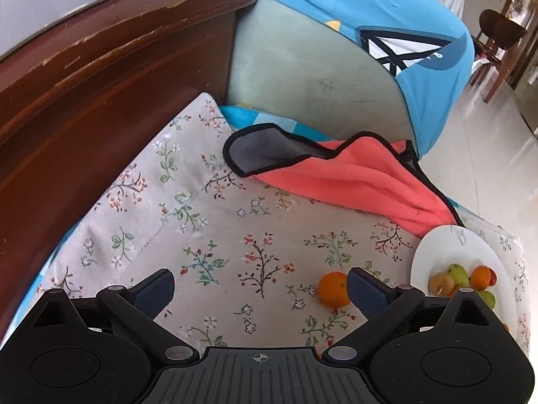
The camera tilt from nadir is 39 deg.
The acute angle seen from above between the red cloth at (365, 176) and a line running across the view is 12 deg.
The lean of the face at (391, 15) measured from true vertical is 5 deg.
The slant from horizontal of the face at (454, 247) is 15 deg.
